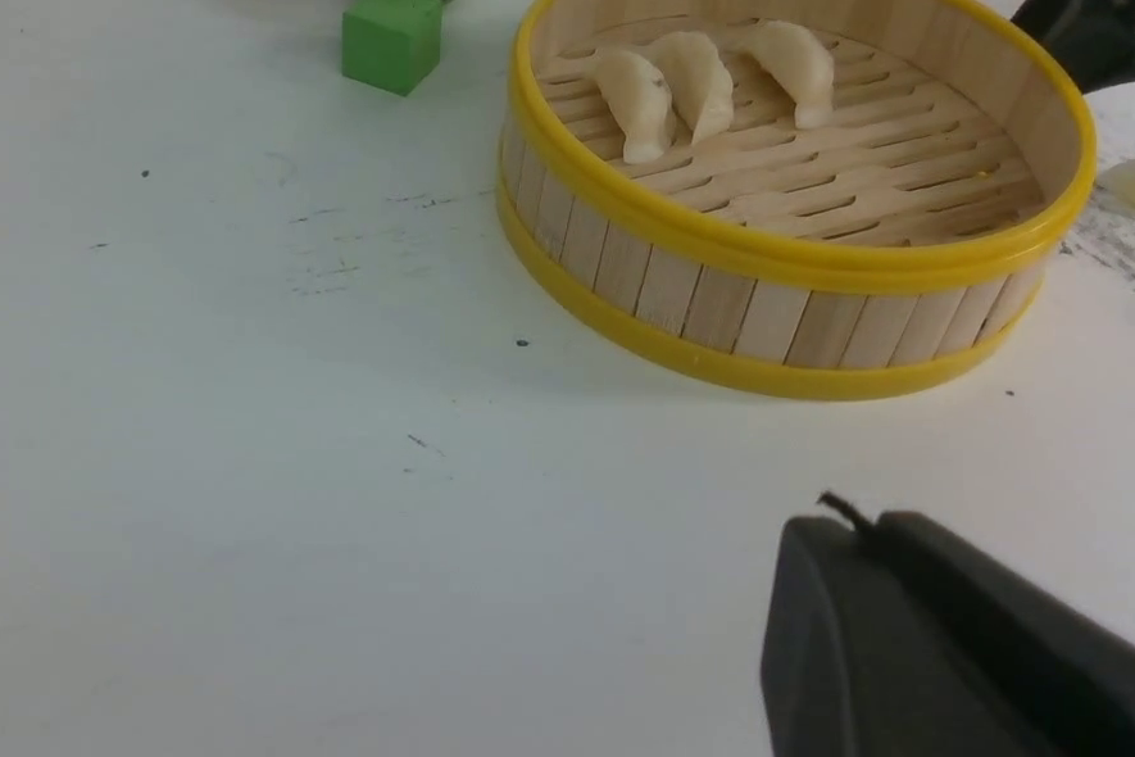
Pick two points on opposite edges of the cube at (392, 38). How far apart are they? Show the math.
Real size: about 4.8 cm
Edge pixels: (343, 24), (440, 52)
Size in pixels = sqrt((440 - 343)^2 + (52 - 24)^2) = 101 px
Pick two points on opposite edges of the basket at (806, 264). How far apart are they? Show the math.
Real size: about 20.0 cm
Edge pixels: (506, 121), (1077, 217)
Size in pixels = sqrt((1077 - 506)^2 + (217 - 121)^2) = 579 px
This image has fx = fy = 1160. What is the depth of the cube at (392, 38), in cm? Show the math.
Distance = focal length * real size / size in pixels = 1160 * 4.8 / 101 = 55.1 cm
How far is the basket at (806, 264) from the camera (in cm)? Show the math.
Distance = focal length * real size / size in pixels = 1160 * 20.0 / 579 = 40.1 cm
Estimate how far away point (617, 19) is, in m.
0.521
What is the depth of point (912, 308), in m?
0.383
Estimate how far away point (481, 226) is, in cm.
47.3
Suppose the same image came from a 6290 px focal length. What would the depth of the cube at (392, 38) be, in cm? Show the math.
Distance = focal length * real size / size in pixels = 6290 * 4.8 / 101 = 298.9 cm
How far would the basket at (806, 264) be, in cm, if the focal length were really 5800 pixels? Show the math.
Distance = focal length * real size / size in pixels = 5800 * 20.0 / 579 = 200.3 cm
